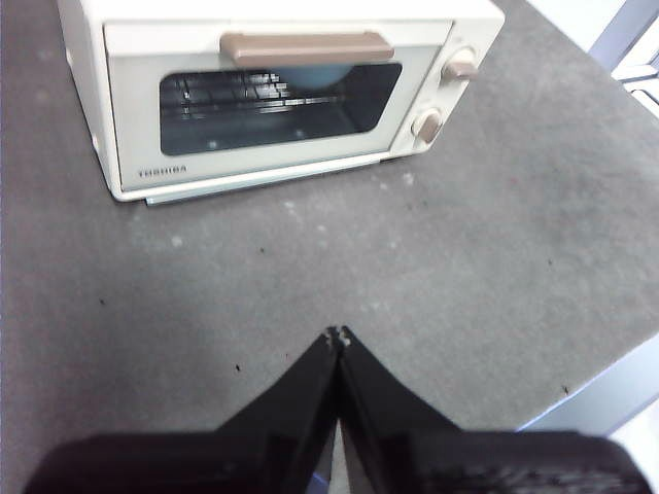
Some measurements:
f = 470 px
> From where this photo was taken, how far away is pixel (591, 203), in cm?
66.5 centimeters
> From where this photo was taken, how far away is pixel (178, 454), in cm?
5.4 centimeters
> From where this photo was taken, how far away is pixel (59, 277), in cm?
39.0 centimeters
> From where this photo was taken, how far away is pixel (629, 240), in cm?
64.0 centimeters
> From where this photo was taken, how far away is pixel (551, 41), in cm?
95.8 centimeters
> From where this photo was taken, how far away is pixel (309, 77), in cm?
41.1 centimeters
